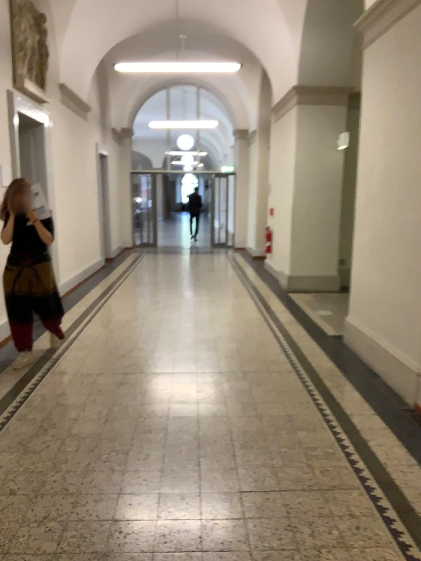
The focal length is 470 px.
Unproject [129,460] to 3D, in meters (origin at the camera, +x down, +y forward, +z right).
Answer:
(0.99, 2.59, -0.45)

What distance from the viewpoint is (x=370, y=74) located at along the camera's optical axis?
13.4ft

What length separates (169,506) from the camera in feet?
7.26

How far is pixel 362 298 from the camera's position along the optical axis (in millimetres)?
4371

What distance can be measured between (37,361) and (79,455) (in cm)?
165

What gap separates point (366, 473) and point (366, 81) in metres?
3.26

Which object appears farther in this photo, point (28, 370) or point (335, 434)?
point (28, 370)

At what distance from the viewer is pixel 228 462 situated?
2584mm

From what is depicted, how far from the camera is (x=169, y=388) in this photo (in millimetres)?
3576

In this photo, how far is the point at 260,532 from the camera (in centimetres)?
205

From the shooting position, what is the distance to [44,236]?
4.12 metres

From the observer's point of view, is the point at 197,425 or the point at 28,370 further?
the point at 28,370

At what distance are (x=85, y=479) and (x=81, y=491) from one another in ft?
0.29

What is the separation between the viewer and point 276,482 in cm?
241

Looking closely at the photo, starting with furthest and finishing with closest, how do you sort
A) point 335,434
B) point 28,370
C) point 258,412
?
point 28,370 → point 258,412 → point 335,434

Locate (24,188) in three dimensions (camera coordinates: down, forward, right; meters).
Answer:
(-0.76, 3.95, -1.56)

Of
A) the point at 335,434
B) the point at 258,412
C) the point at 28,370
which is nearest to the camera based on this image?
the point at 335,434

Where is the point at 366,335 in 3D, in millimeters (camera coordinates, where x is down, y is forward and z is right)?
(501, 4191, 1372)

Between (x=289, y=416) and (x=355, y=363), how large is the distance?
3.96 feet

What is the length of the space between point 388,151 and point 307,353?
186 cm

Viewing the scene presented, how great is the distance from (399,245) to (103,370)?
2.54 m

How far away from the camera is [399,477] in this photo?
2455mm
